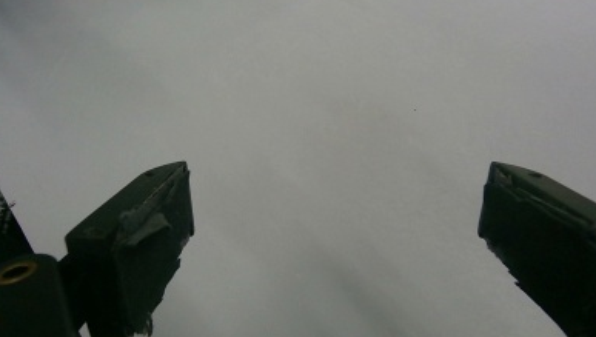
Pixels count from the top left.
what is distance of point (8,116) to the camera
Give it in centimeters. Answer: around 22.5 centimeters
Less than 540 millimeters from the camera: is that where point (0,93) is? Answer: yes
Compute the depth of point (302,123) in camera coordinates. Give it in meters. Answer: around 0.211 meters
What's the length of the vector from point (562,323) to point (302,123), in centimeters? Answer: around 16.3 centimeters
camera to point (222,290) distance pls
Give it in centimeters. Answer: around 16.3 centimeters
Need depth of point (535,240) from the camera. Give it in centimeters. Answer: around 7.3 centimeters
